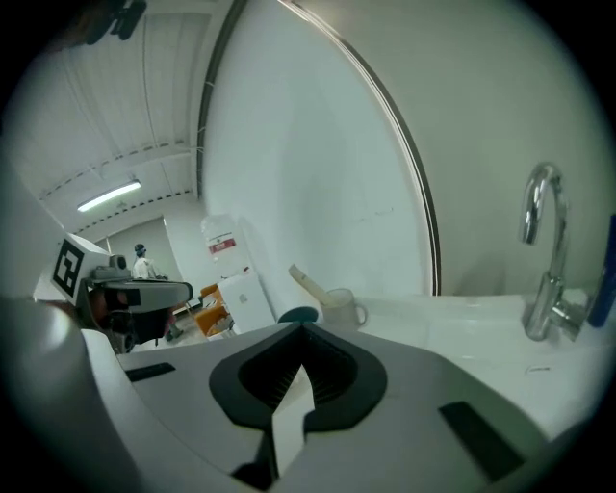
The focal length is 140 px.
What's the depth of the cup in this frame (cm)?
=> ~29.1 cm
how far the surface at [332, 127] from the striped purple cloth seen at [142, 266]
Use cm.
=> There isn't a striped purple cloth in this view.
